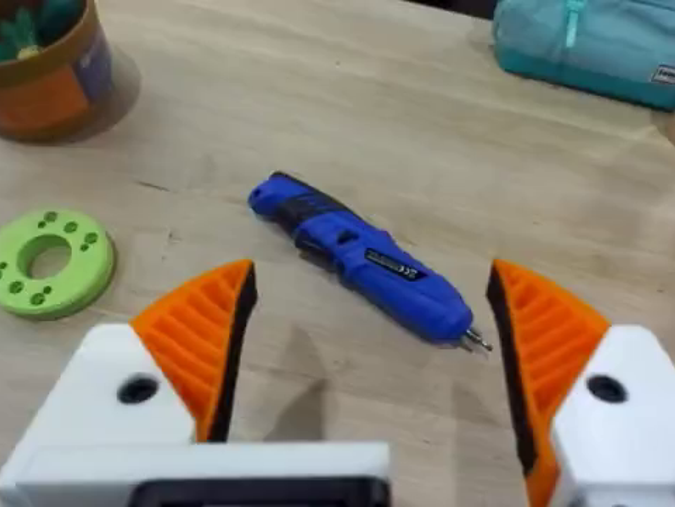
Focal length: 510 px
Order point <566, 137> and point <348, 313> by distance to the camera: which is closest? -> point <348, 313>
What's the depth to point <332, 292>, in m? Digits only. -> 0.426
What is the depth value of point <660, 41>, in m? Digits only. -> 0.445
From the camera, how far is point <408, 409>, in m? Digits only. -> 0.379
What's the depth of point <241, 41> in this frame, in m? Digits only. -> 0.455
